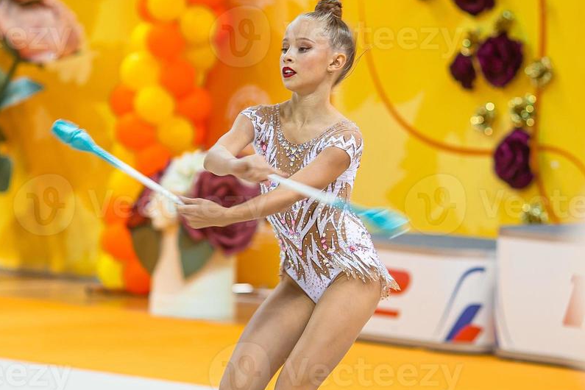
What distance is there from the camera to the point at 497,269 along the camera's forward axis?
1183 centimetres

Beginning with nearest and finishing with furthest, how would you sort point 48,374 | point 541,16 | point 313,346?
1. point 313,346
2. point 48,374
3. point 541,16

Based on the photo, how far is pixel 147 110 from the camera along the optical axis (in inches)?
558

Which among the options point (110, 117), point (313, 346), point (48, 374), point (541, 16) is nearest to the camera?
point (313, 346)

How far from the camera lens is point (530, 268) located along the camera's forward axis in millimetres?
11427

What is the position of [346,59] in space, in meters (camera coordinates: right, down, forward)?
(0.12, -0.31, 6.10)

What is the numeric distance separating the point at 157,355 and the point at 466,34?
9.37 feet

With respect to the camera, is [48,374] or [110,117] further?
[110,117]

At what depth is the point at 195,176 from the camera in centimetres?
1317

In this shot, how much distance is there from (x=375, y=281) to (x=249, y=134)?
45 cm

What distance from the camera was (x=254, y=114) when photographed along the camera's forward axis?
6.20 metres

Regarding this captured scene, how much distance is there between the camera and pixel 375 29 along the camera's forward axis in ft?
46.3

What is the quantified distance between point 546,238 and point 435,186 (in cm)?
241

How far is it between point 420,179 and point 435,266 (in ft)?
6.36

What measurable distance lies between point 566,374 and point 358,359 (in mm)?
935

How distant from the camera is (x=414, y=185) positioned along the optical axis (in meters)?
13.9

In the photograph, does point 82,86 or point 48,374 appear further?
point 82,86

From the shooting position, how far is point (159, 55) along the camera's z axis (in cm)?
1434

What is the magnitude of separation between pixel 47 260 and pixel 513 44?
16.4 feet

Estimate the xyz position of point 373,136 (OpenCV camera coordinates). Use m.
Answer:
(0.42, -0.31, 14.13)

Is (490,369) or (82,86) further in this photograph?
(82,86)

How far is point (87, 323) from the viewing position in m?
13.0

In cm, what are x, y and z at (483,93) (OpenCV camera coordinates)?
(95, -50, 1333)
